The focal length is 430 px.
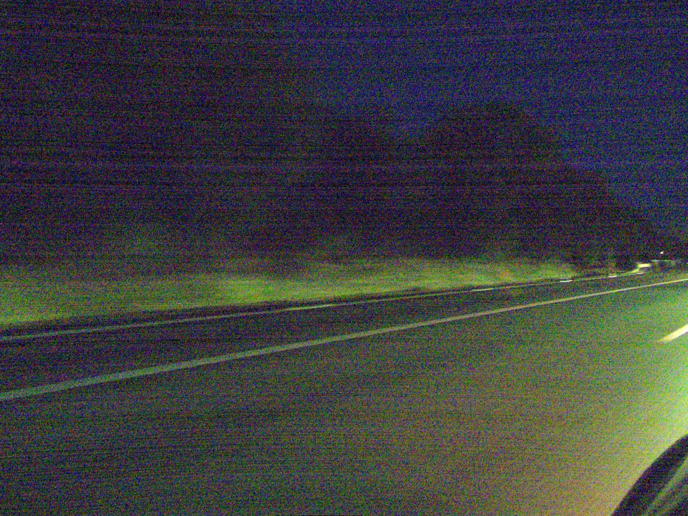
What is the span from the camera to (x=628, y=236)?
52.9m

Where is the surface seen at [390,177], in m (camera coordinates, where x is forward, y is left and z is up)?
(25.93, -2.76, 4.68)

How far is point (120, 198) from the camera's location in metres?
12.1

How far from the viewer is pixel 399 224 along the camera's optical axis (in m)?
27.1

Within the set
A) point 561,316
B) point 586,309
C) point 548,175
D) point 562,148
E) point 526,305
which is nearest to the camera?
point 561,316

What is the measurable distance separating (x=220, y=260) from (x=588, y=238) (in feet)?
128

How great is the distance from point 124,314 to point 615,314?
42.1 ft

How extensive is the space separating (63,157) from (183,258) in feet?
15.6

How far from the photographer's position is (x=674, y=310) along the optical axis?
12.3 m

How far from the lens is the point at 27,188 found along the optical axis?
40.5 ft

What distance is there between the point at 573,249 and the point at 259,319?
4186cm

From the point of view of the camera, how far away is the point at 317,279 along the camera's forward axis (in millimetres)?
17734

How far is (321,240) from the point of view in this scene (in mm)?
20206

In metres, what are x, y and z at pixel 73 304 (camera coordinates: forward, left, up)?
(11.03, 7.20, -1.20)

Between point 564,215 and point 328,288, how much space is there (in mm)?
30221

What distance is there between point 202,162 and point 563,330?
1136 cm

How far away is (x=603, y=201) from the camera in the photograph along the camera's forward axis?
1905 inches

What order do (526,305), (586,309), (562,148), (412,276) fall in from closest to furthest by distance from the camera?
(586,309), (526,305), (412,276), (562,148)

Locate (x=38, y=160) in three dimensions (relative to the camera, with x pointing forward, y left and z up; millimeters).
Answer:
(13184, 9800, 3021)

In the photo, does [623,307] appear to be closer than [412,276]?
Yes

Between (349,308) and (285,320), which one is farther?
(349,308)

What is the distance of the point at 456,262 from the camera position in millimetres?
27589

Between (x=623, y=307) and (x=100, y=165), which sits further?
(x=100, y=165)
